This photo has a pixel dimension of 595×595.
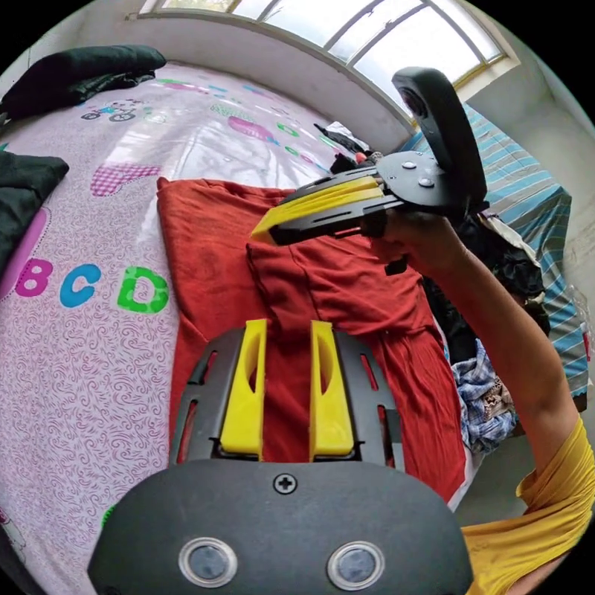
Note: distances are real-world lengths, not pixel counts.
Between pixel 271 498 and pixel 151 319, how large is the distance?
0.197 m

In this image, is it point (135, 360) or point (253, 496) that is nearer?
point (253, 496)

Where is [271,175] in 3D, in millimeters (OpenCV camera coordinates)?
(-56, -300, 466)

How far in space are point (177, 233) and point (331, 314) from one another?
0.238m

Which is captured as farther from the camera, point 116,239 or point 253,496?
point 116,239

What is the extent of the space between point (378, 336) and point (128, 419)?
400 millimetres

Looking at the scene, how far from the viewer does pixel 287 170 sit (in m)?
0.526

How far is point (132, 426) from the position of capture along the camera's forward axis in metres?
0.119

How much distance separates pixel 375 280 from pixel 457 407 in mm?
498

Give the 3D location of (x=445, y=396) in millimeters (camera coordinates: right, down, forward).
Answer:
(438, 267, 474)

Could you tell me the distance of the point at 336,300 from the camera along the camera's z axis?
33.5 cm

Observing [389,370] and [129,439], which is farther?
[389,370]

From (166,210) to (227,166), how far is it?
0.241 meters

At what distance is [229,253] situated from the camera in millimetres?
262

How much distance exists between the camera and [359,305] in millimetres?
369

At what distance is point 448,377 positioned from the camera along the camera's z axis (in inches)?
20.27

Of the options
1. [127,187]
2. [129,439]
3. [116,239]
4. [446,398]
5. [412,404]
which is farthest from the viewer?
[446,398]

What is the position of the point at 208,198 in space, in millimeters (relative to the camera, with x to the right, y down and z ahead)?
(-127, -150, 277)

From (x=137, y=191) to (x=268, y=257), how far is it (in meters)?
0.227

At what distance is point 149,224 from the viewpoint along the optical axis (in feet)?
0.704

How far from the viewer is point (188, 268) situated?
214mm

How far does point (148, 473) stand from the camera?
4.17 inches

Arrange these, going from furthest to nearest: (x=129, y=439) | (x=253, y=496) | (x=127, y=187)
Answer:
(x=127, y=187) → (x=129, y=439) → (x=253, y=496)
